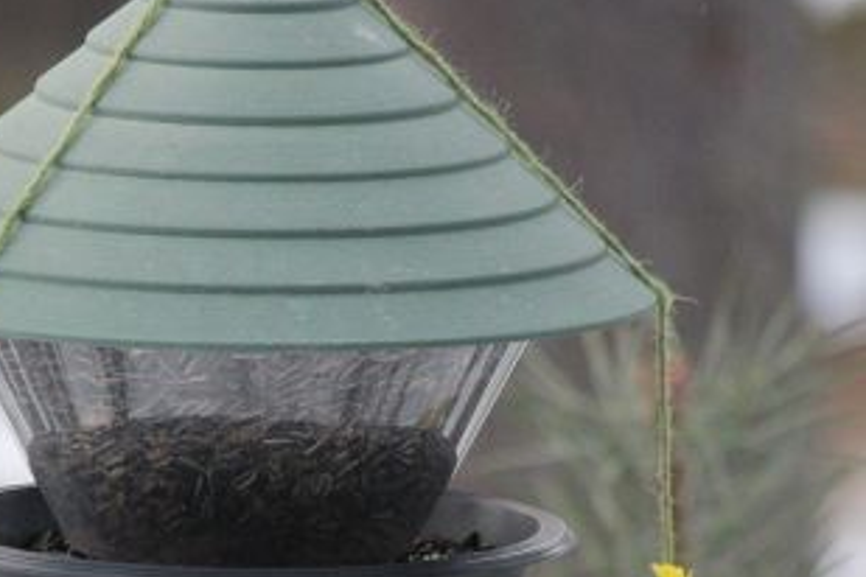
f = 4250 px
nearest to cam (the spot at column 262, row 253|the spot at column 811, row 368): the spot at column 262, row 253
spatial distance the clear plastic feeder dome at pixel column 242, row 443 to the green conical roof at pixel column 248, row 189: 13 cm
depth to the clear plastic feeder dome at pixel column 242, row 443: 155 cm
